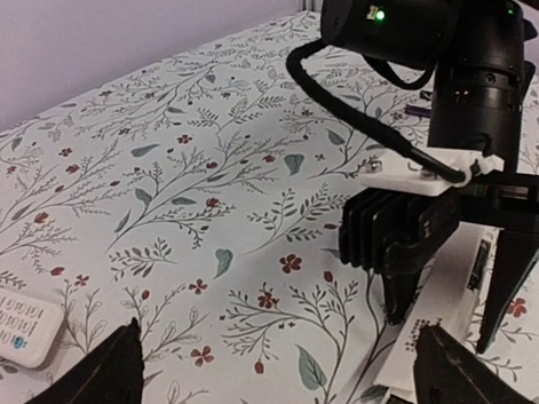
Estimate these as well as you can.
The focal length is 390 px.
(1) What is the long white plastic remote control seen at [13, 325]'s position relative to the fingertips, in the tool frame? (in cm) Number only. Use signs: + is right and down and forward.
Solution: -17.3, 10.0, 6.6
